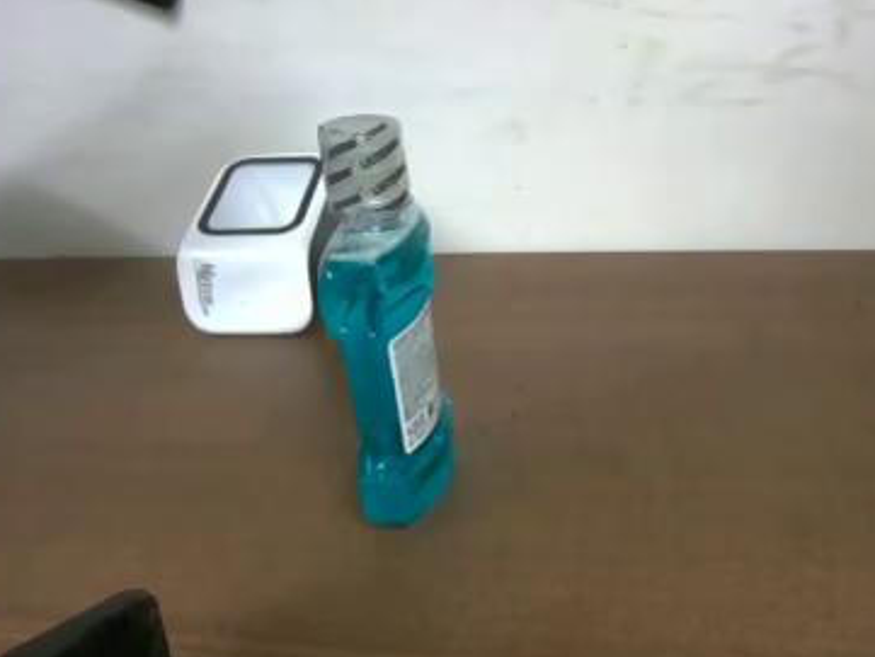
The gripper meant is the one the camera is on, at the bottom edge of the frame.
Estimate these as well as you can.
The arm's lateral step to align the jaws with the blue bottle is 65 millimeters left.
